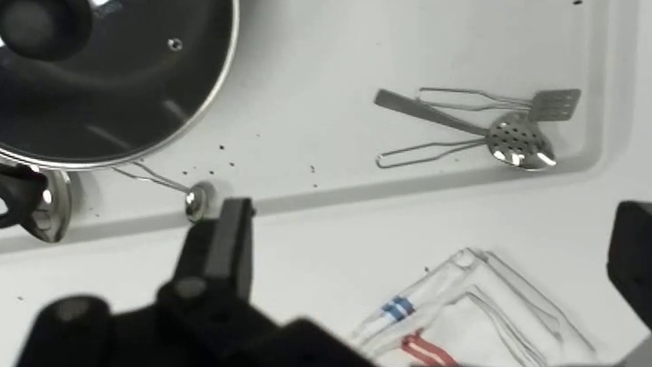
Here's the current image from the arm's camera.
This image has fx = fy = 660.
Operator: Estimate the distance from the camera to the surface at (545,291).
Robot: 0.716 meters.
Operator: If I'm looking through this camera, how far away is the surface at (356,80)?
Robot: 0.584 meters.
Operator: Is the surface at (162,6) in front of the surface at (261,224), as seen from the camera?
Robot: Yes.
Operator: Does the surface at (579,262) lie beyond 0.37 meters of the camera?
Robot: Yes.
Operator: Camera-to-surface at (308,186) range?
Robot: 0.636 meters.
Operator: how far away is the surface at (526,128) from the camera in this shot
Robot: 0.606 meters.
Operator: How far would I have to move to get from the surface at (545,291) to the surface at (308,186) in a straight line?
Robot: 0.287 meters.
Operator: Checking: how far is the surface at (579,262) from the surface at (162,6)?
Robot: 0.490 meters.
